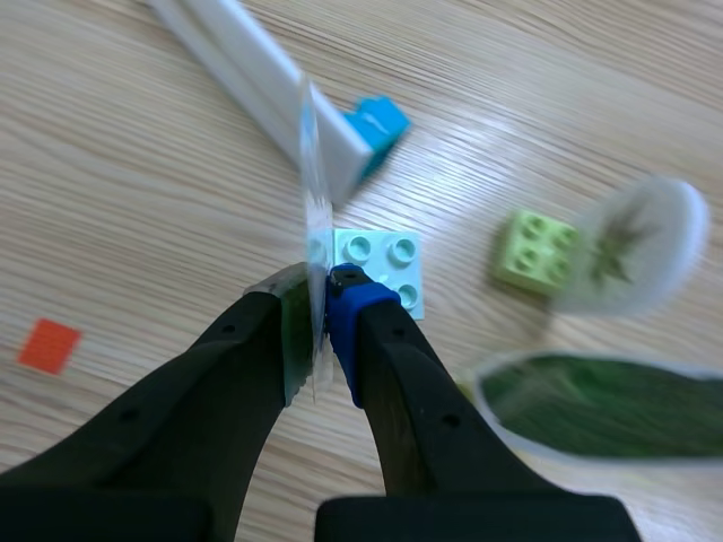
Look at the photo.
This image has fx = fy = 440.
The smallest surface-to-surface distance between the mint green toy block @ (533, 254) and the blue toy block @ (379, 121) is 6.6 centimeters.
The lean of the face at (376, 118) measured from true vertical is 85°.
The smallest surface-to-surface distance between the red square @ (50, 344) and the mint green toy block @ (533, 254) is 19.2 centimeters.
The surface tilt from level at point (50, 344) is 0°.
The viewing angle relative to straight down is 13°.
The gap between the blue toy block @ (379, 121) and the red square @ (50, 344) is 14.1 centimeters.
